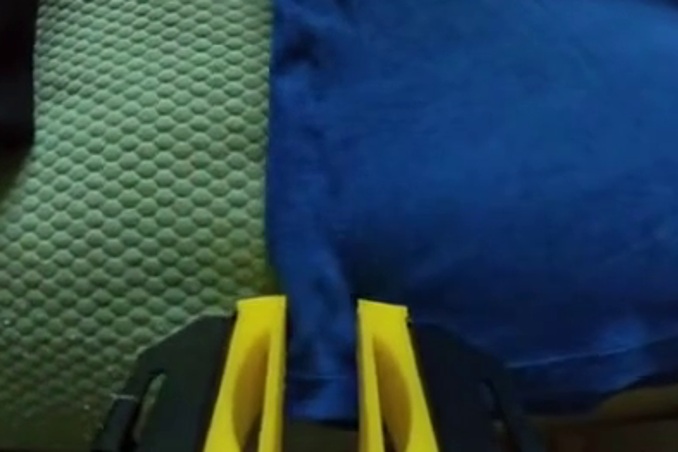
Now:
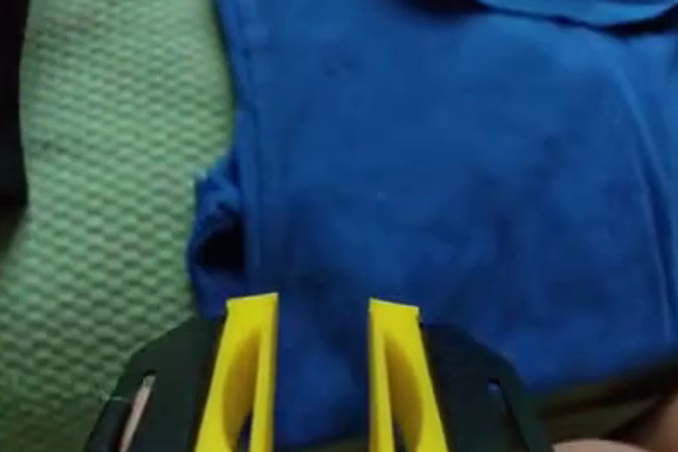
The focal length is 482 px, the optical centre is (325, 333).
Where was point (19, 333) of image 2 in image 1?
[14, 272]
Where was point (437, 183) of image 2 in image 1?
[483, 127]
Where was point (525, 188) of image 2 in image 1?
[592, 141]
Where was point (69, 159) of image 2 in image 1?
[79, 98]
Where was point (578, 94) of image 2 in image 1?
[657, 43]
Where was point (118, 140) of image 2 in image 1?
[130, 79]
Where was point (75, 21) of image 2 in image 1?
out of view
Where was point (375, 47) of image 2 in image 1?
out of view
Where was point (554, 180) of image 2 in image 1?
[628, 134]
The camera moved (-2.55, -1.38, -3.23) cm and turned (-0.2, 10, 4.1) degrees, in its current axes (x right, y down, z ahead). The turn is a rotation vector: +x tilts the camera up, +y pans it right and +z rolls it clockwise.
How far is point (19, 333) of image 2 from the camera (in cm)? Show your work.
Same point in image 1: (14, 272)
Lens distortion: too large to triangulate
Depth by eye ≈ 17.3 cm
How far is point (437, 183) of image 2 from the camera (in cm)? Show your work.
Same point in image 1: (483, 127)
Lens distortion: too large to triangulate
Depth by eye ≈ 20.4 cm
